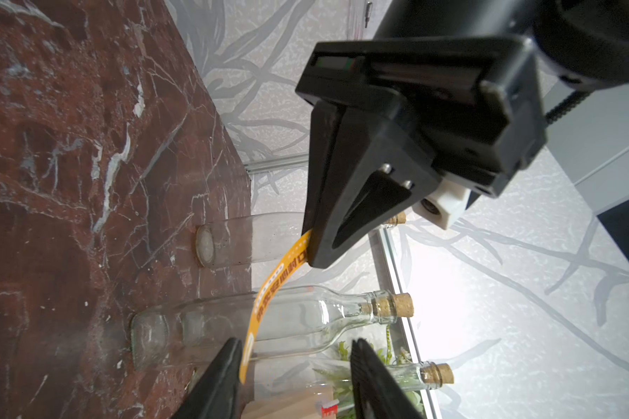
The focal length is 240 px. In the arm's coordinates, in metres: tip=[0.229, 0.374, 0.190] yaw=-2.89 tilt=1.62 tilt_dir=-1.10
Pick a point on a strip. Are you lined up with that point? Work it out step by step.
Strip: pixel (276, 277)
Going straight down, the gripper lands: left of the image
Error right in the image ≈ -0.017 m (measured parallel to the ground, though from here the point appears right of the landing spot)
Error up in the image ≈ 0.028 m
Image right, in the arm's axes = (cos(yaw), sin(yaw)) = (cos(-2.89), sin(-2.89)) = (-0.969, -0.249)
Image up, in the arm's axes = (-sin(yaw), cos(yaw)) = (0.249, -0.969)
Move = error right × image right + error up × image up = -0.017 × (-0.969, -0.249) + 0.028 × (0.249, -0.969) = (0.023, -0.023) m
Target = tip + move = (0.229, 0.374) + (0.023, -0.023) = (0.252, 0.351) m
Distance to move = √(0.023² + (-0.023)²) = 0.033 m
Lined up (within 0.02 m)? 0.033 ≥ 0.02, so no
